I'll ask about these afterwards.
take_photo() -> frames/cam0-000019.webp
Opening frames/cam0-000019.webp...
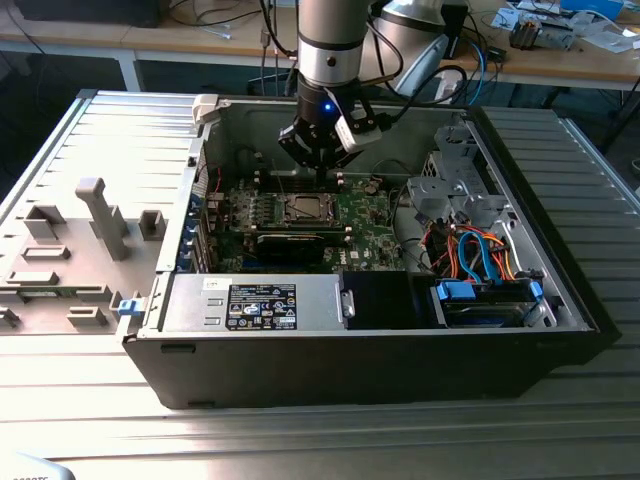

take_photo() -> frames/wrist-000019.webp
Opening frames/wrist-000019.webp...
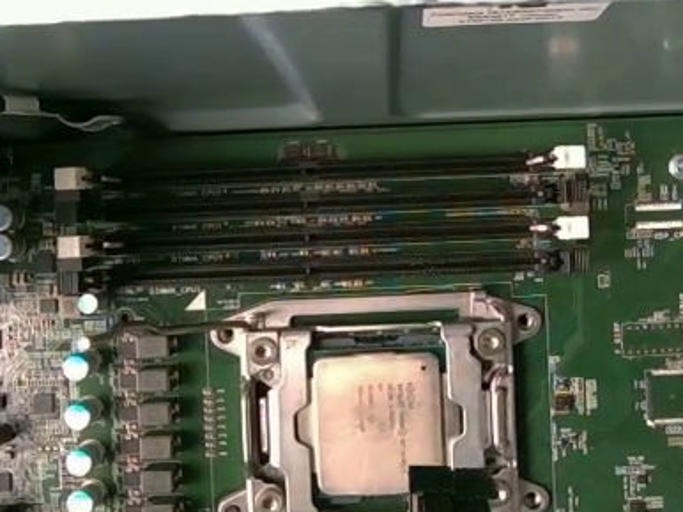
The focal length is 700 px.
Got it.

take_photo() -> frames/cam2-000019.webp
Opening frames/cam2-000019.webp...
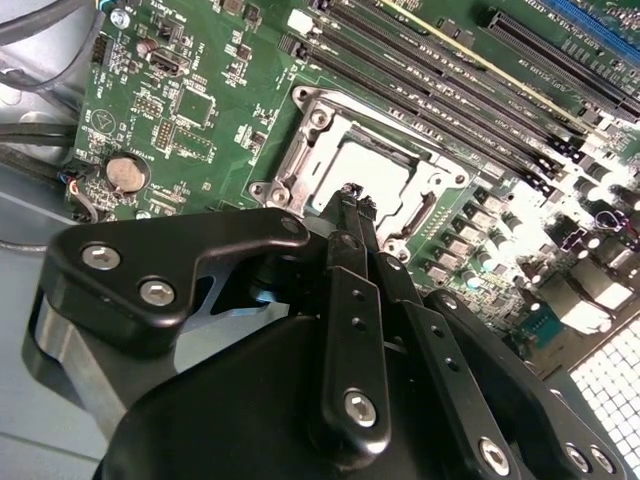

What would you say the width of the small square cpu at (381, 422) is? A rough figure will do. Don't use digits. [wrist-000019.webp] four centimetres
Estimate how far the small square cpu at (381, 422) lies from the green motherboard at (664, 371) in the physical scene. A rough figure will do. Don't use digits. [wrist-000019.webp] nine centimetres
